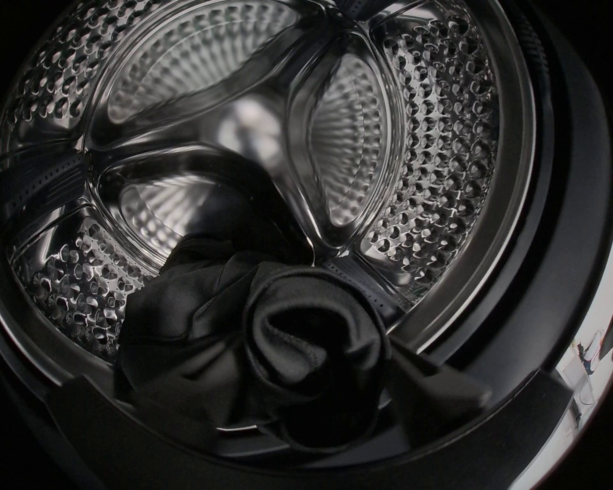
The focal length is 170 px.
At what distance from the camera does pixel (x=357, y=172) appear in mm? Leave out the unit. 279
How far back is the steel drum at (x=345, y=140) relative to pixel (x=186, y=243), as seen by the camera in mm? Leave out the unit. 37
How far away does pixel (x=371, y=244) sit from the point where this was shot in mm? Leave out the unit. 287
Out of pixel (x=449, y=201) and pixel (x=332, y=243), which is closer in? pixel (x=449, y=201)
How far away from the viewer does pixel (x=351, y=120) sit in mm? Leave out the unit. 228
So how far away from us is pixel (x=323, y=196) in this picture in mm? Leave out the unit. 259
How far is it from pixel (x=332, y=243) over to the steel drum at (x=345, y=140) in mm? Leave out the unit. 183
